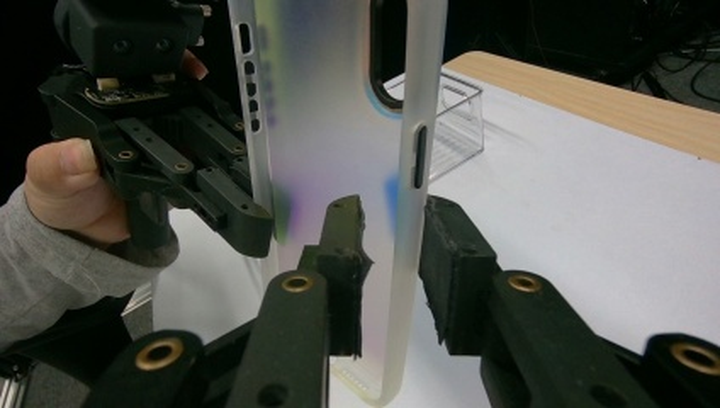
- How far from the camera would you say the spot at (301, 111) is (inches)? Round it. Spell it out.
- five inches
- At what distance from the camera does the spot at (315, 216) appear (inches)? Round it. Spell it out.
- six inches
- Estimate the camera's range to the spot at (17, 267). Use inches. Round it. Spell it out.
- ten inches
